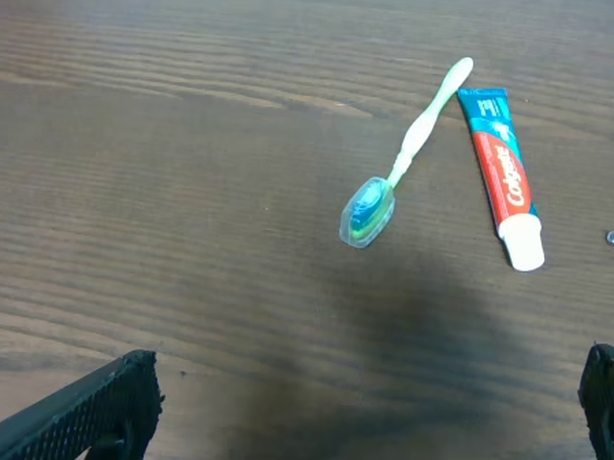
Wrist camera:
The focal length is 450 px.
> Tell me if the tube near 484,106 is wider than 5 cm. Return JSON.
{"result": false}
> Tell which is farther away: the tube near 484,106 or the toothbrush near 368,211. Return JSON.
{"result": "tube"}
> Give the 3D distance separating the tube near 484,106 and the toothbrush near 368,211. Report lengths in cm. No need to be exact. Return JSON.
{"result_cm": 12}
